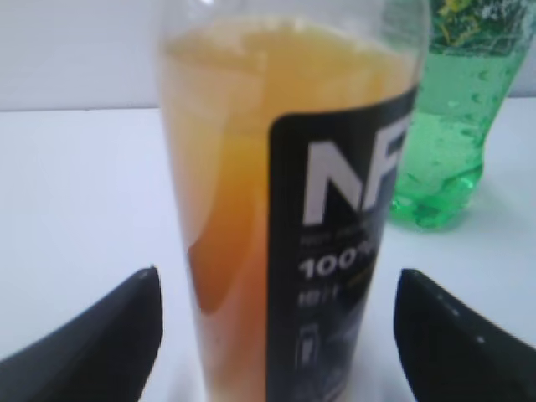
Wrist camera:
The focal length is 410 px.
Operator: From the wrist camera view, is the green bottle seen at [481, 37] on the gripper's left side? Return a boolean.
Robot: False
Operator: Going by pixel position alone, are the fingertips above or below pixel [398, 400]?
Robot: The fingertips appear above pixel [398, 400] in the photo.
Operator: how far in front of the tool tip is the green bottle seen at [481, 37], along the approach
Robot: The green bottle seen at [481, 37] lies ahead of the gripper tips, along the gripper axis, by 66 mm.
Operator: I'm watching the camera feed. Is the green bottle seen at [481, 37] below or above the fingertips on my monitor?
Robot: The green bottle seen at [481, 37] appears above the fingertips in the image.
